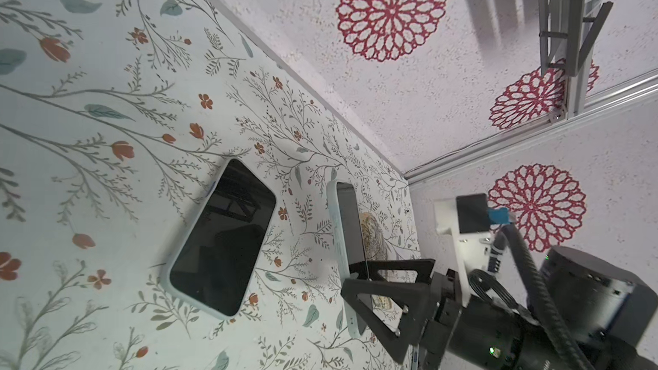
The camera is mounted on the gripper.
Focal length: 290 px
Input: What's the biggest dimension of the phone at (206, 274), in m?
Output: 0.138 metres
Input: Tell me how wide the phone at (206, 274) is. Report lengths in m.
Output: 0.067 metres
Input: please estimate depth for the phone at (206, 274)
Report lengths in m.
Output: 0.241 metres
